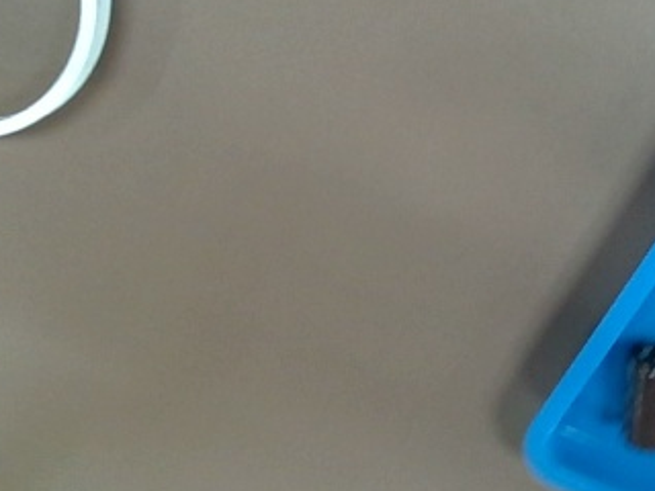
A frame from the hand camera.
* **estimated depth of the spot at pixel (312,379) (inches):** 20
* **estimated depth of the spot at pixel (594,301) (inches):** 18
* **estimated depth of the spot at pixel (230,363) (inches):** 20
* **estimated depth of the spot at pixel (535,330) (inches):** 19
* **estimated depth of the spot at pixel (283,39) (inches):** 17
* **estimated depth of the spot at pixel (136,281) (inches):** 19
